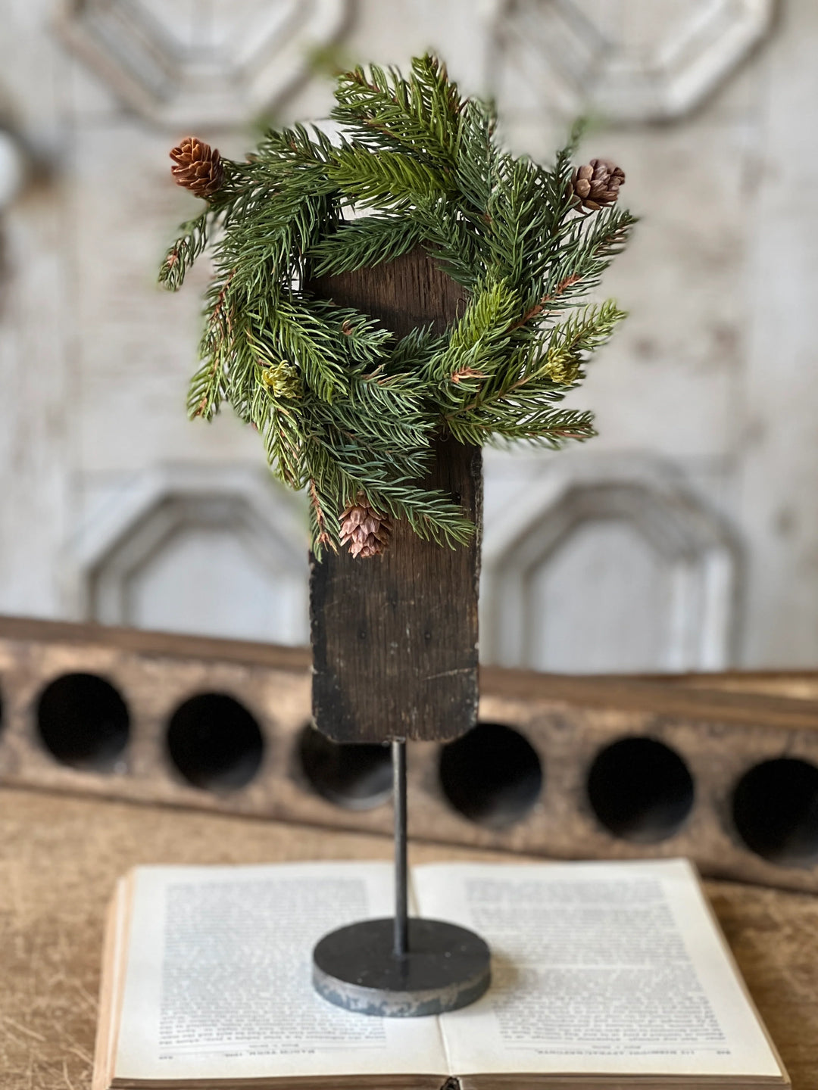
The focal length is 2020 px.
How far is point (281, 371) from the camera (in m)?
0.857
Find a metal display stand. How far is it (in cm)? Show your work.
Position in the image: (401, 948)
Opposite edges: (396, 741), (403, 1016)
Span in pixels = √((403 − 396)² + (1016 − 741)²) = 275 px
Physical span ≈ 13.1 cm
Depth = focal length × physical span ÷ span in pixels = 2020 × 13.1 ÷ 275 = 96.2 cm
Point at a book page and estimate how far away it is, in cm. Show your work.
Position in the image: (594, 971)
Opposite edges: (423, 913), (760, 1027)
Span in pixels = √((760 − 423)² + (1027 − 913)²) = 356 px
Physical span ≈ 17.2 cm
Depth = focal length × physical span ÷ span in pixels = 2020 × 17.2 ÷ 356 = 97.6 cm
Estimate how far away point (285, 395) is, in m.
0.860
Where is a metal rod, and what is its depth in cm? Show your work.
Position in the image: (401, 846)
Opposite edges: (398, 741), (403, 955)
Span in pixels = √((403 − 398)² + (955 − 741)²) = 214 px
Physical span ≈ 10.3 cm
Depth = focal length × physical span ÷ span in pixels = 2020 × 10.3 ÷ 214 = 97.2 cm
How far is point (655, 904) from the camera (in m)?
1.050
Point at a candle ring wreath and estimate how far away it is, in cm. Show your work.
Position in the image: (347, 356)
Opposite edges: (312, 547), (482, 103)
Span in pixels = √((482 − 312)² + (547 − 103)²) = 475 px
Physical span ≈ 20.7 cm
Depth = focal length × physical span ÷ span in pixels = 2020 × 20.7 ÷ 475 = 88.0 cm
